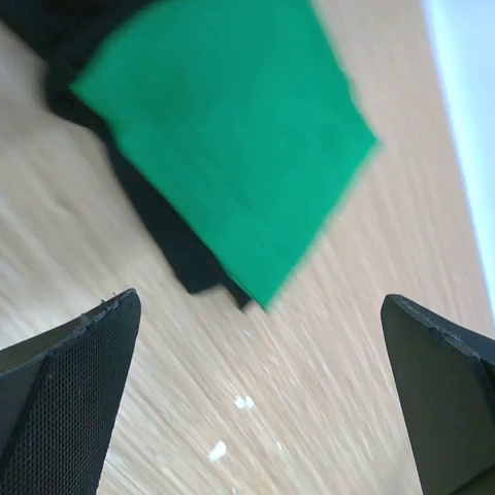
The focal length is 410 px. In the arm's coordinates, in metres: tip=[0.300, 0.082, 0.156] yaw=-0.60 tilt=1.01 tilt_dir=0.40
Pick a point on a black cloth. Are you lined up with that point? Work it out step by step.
Black cloth: at (64, 31)
Spot straight below the gripper: (115, 263)
Offset right in the image ≈ -0.030 m
Offset up in the image ≈ 0.129 m
Image right, in the arm's axes = (cos(yaw), sin(yaw)) = (cos(-0.60), sin(-0.60)) = (0.825, -0.565)
Image up, in the arm's axes = (-sin(yaw), cos(yaw)) = (0.565, 0.825)
Move = offset right × image right + offset up × image up = -0.030 × (0.825, -0.565) + 0.129 × (0.565, 0.825) = (0.048, 0.123) m
New position = tip + move = (0.300, 0.082) + (0.048, 0.123) = (0.348, 0.205) m
Distance to move = √(0.048² + 0.123²) = 0.132 m
Lined up (within 0.02 m)? 0.132 ≥ 0.02, so no
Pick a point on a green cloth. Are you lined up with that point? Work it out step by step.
Green cloth: at (223, 95)
Spot straight below the gripper: (115, 263)
Offset right in the image ≈ 0.055 m
Offset up in the image ≈ 0.107 m
Image right, in the arm's axes = (cos(yaw), sin(yaw)) = (cos(-0.60), sin(-0.60)) = (0.825, -0.565)
Image up, in the arm's axes = (-sin(yaw), cos(yaw)) = (0.565, 0.825)
Move = offset right × image right + offset up × image up = 0.055 × (0.825, -0.565) + 0.107 × (0.565, 0.825) = (0.106, 0.057) m
New position = tip + move = (0.300, 0.082) + (0.106, 0.057) = (0.406, 0.139) m
Distance to move = √(0.106² + 0.057²) = 0.120 m
Lined up (within 0.02 m)? 0.120 ≥ 0.02, so no
